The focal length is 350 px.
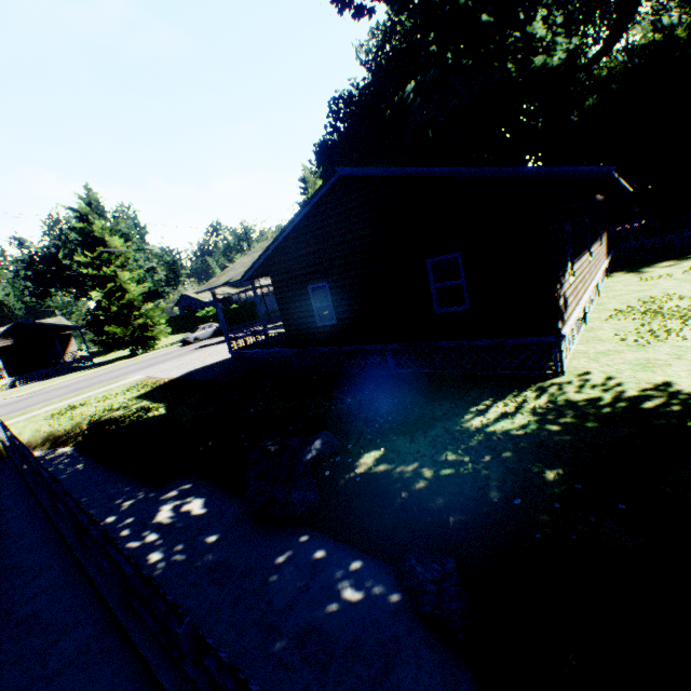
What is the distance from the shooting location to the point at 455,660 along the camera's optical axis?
4.15m

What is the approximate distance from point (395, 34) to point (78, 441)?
20.6 metres

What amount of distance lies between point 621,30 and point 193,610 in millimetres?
14484

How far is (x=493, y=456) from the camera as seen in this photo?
614 cm

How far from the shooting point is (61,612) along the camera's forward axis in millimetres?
6305

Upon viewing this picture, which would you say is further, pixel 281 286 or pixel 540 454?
pixel 281 286

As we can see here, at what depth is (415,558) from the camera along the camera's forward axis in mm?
5246

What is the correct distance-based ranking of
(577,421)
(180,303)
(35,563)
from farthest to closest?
(180,303), (35,563), (577,421)

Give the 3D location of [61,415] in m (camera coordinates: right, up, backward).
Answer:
(-14.82, -3.63, -18.00)

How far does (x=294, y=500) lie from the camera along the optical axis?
6.88 metres

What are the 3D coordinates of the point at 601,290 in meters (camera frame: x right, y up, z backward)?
(12.57, 2.67, -16.94)

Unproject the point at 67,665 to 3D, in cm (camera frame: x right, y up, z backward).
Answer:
(-423, -487, -526)

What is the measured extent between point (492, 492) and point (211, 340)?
117 feet

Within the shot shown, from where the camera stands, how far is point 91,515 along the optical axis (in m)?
4.86

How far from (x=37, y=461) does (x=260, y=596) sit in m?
6.11

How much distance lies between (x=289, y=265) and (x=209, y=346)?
2146 cm

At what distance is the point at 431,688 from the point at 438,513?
1.98 metres

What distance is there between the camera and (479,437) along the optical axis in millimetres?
6887

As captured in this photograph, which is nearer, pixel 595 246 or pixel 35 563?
pixel 35 563

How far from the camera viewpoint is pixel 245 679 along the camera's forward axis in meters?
2.34

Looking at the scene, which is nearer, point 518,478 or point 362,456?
point 518,478

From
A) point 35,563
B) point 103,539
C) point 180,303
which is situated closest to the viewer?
point 103,539

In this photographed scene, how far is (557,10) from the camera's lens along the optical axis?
9914mm
